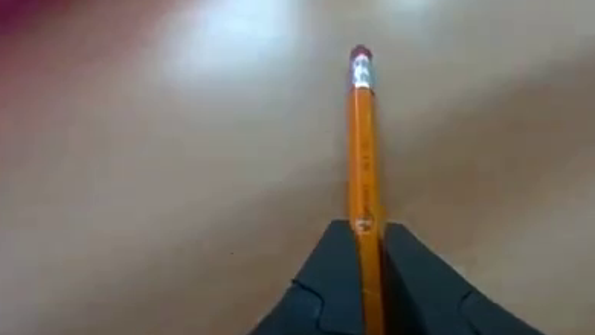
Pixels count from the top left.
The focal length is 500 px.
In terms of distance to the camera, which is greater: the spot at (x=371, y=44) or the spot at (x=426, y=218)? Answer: the spot at (x=371, y=44)
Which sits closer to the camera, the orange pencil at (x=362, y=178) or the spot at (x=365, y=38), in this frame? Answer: the orange pencil at (x=362, y=178)
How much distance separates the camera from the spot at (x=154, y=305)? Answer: 10.2 cm
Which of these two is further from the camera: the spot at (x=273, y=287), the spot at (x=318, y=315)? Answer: the spot at (x=273, y=287)
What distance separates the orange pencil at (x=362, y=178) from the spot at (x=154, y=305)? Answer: 5.2 cm
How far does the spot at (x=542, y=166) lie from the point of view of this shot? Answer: 12.3 cm
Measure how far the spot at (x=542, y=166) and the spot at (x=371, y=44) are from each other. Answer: 6.4 cm
